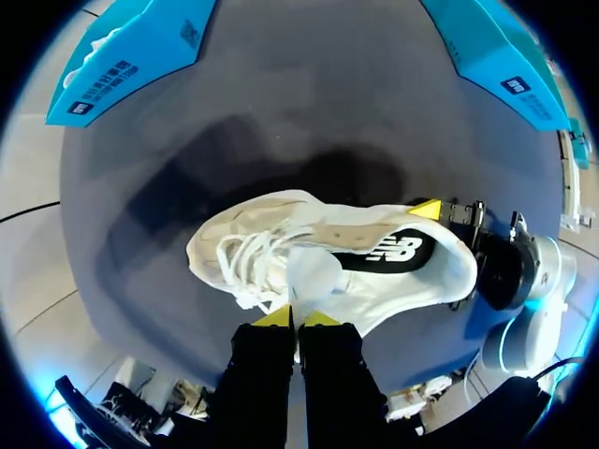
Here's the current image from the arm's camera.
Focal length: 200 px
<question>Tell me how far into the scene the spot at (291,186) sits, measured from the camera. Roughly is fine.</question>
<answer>219 millimeters</answer>
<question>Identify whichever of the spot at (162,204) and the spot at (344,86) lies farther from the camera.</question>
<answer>the spot at (162,204)</answer>
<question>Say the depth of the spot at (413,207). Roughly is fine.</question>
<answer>182 millimeters</answer>
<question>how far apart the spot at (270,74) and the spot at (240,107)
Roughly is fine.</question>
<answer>58 millimeters</answer>
